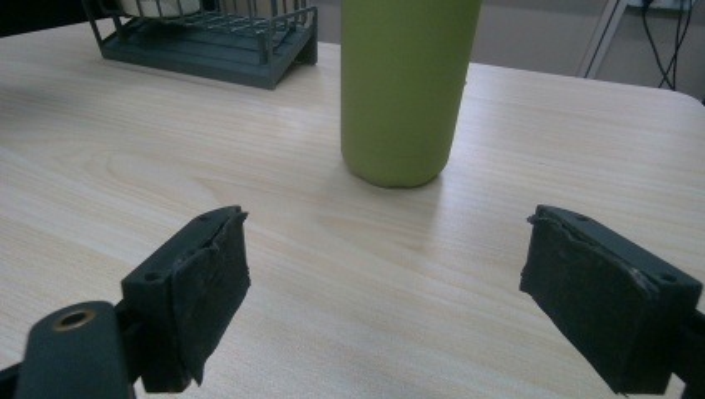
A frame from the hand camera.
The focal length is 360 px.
<question>Which of these is closer to the viewer: the green bottle near <408, 92> or the rack near <207, 37>? Answer in a sentence.</question>
<answer>The green bottle is closest.</answer>
<question>From the viewpoint of this shot, is the spot at <634, 115> under 6 in away? Write 1 for yes and 0 for no.</question>
<answer>0</answer>
<question>How far back from the lens is the spot at <296, 213>? Answer in a sentence.</question>
<answer>The camera is 7.9 in from the spot at <296, 213>.</answer>
<question>I'm trying to tell which is farther from the camera, the spot at <57, 230> or the spot at <39, 303>. Answer in a sentence.</question>
<answer>That would be the spot at <57, 230>.</answer>
<question>Checking: how far is the spot at <391, 29> from my camera right now? Answer in a sentence.</question>
<answer>The spot at <391, 29> sits about 6.6 in away.</answer>
<question>Is the spot at <236, 29> more remote from the camera than the spot at <403, 167>? Write 1 for yes and 0 for no.</question>
<answer>1</answer>
<question>how far is the rack near <207, 37> from the green bottle near <408, 92> in real life
Tell me briefly.</question>
<answer>Close to 12.0 in.</answer>
